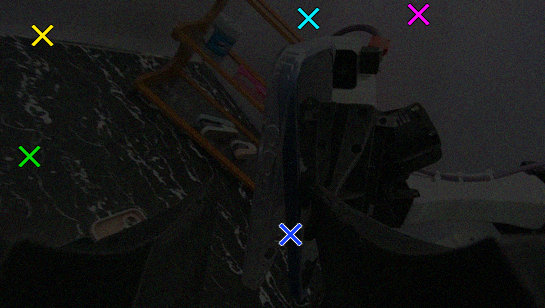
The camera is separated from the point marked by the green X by 15 inches.
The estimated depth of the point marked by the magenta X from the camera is 25 inches.
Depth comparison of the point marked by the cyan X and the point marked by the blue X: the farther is the point marked by the cyan X.
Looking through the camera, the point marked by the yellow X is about 21 inches away.
